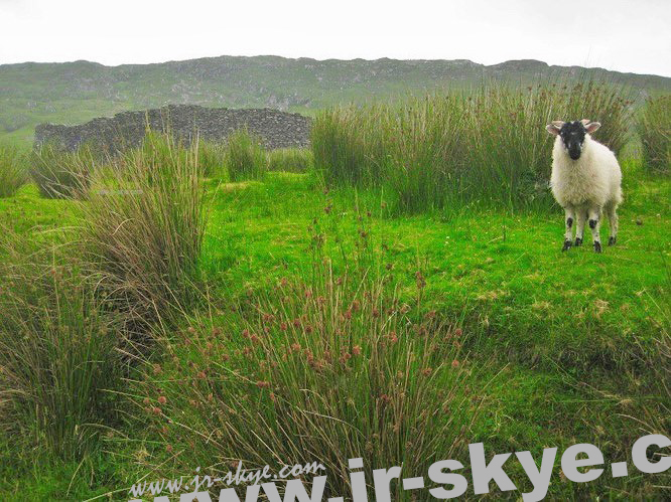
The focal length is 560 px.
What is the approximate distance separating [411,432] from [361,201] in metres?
4.92

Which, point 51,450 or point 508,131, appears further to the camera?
point 508,131

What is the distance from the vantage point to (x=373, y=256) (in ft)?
11.3

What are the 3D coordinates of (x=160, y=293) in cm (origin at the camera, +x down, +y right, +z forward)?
(32, -131, 420)

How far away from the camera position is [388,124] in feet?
26.0

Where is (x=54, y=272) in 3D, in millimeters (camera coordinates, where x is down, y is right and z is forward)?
(129, -1706, 3412)

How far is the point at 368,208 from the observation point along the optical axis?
268 inches

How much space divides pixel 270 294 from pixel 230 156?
21.5 feet

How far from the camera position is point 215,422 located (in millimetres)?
2520

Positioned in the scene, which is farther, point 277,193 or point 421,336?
point 277,193

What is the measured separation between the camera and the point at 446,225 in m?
5.67

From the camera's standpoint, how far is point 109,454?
10.8 ft

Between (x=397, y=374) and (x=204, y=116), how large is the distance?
926 inches

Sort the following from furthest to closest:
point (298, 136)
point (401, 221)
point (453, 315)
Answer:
point (298, 136) → point (401, 221) → point (453, 315)

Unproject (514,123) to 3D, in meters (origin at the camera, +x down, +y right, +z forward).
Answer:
(-1.46, 2.04, 6.39)

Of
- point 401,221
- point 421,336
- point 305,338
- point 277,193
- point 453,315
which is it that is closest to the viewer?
point 305,338

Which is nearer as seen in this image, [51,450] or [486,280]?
[51,450]

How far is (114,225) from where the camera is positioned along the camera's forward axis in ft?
14.1

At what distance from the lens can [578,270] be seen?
163 inches

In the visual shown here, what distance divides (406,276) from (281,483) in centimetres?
227

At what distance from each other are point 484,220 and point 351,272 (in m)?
2.97

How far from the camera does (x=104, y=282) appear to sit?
4137mm

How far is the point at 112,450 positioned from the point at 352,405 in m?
1.80
